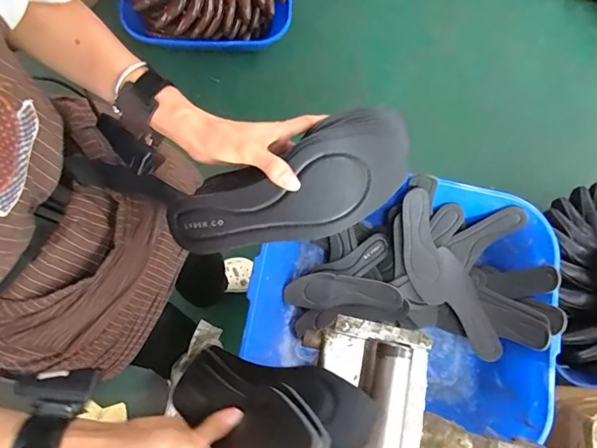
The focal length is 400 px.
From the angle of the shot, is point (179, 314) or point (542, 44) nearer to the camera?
point (179, 314)

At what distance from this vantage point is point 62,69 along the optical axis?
375 mm

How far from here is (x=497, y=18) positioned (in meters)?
1.63

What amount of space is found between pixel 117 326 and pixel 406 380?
14.94 inches

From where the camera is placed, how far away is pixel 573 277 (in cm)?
109.6

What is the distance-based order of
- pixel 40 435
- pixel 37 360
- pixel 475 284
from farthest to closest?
pixel 475 284 > pixel 37 360 > pixel 40 435

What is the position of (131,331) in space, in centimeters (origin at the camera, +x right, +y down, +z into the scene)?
(-24.3, 15.7, 57.9)

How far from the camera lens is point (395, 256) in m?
0.86

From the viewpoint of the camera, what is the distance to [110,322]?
52.1cm

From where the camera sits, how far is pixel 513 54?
162.5 centimetres

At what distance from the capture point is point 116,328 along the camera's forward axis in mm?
537

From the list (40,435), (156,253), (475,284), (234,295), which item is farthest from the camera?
(234,295)

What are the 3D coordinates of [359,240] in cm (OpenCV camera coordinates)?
(14.3, 3.8, 91.7)

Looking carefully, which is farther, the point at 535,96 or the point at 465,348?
the point at 535,96

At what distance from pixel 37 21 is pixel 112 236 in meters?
0.21

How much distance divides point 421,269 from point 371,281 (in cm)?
11.2

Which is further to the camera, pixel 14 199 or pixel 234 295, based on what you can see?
pixel 234 295

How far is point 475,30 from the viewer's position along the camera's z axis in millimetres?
1653

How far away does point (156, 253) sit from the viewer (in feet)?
1.84

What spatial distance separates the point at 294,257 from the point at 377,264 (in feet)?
0.60

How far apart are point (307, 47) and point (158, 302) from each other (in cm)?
144.1

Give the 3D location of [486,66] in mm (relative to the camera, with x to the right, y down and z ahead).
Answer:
(779, -650, 1639)

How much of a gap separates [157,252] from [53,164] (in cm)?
24.5
